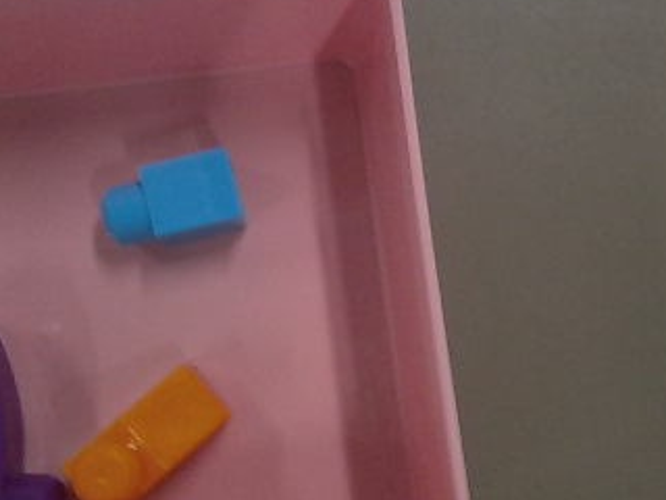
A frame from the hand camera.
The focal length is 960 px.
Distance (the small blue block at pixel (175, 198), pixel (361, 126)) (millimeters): 95
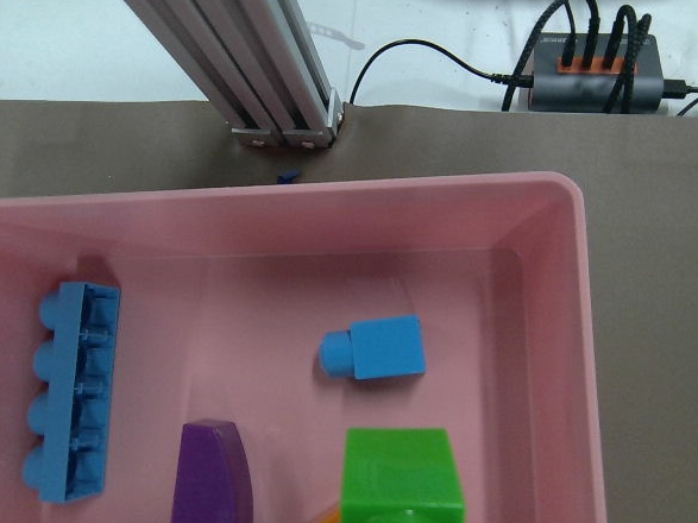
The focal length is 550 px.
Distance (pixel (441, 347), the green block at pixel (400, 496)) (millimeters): 195
